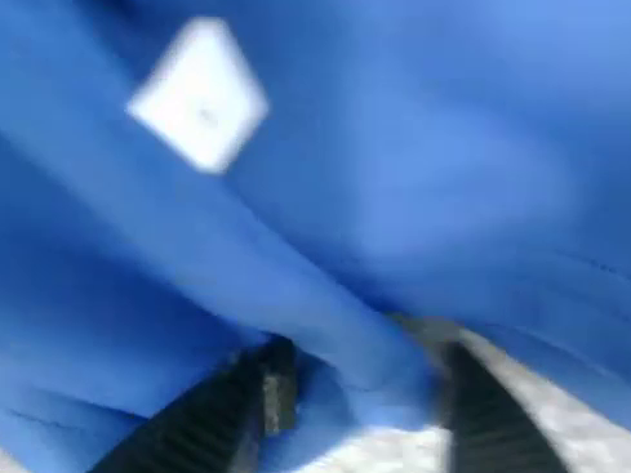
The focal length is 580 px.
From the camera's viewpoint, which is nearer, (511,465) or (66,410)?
(511,465)

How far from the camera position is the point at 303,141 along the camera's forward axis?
0.302 ft

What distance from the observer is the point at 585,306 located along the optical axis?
97 mm

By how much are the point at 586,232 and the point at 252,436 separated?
0.227ft

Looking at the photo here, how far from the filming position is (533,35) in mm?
80

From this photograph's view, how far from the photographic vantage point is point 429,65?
84 millimetres

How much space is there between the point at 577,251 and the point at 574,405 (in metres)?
0.043

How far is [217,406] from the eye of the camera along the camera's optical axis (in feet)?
0.337

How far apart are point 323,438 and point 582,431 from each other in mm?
57

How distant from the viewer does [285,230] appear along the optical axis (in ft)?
0.329

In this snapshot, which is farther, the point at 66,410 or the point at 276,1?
the point at 66,410

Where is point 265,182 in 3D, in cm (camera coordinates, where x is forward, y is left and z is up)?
(9.6, 0.8, 0.9)

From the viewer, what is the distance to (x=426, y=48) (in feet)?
0.272

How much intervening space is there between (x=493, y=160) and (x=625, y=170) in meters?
0.019

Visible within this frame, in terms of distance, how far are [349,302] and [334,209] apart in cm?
1.6

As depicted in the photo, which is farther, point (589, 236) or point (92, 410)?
point (92, 410)

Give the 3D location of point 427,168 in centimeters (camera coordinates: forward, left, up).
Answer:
(9.3, -1.8, 1.1)

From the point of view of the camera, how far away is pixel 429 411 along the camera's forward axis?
114 millimetres

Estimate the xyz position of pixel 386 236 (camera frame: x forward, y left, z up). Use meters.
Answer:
(0.099, -0.012, 0.000)

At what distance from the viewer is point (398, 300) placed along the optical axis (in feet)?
0.345

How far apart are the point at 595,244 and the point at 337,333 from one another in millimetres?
45
